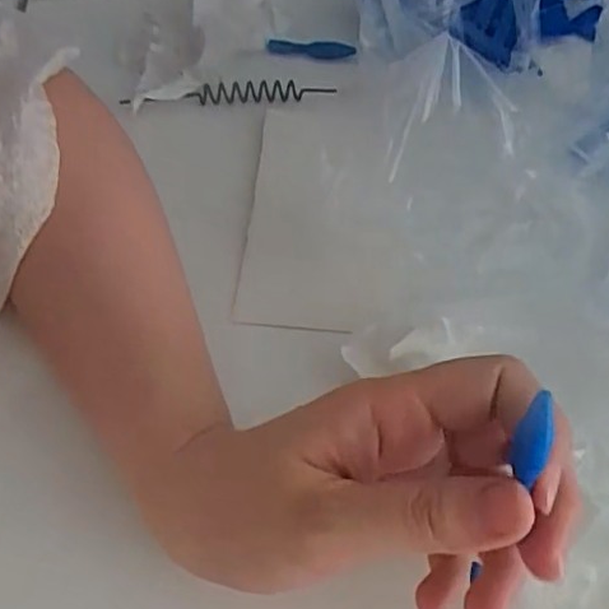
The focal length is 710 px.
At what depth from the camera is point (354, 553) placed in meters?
0.199

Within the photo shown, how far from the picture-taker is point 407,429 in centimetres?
21.4

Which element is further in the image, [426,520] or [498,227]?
[498,227]

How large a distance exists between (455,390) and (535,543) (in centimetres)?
4.8

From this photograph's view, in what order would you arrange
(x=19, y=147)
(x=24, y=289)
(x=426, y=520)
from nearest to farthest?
(x=426, y=520), (x=19, y=147), (x=24, y=289)

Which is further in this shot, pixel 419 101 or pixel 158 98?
pixel 158 98

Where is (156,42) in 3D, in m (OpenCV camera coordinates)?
(-0.085, -0.149, 0.408)

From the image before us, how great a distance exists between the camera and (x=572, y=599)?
24.8cm

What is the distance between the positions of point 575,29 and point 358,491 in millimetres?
358

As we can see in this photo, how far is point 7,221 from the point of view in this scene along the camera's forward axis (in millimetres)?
282

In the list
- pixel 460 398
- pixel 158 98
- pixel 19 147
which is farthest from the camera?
pixel 158 98

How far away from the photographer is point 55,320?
29.7 cm

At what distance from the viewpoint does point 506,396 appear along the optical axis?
21.5cm

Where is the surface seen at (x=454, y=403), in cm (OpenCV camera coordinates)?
(4.5, 3.0, 21.4)

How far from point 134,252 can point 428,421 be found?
0.134m

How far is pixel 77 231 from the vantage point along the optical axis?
283 millimetres

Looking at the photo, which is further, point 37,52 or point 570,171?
point 570,171

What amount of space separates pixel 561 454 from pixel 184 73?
307mm

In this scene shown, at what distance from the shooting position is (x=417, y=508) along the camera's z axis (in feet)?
0.631

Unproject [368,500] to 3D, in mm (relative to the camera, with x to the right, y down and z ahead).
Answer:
(18, 56, 201)

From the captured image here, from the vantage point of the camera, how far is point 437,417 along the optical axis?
8.58 inches

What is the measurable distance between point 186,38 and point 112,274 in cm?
19.3

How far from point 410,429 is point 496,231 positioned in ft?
0.501
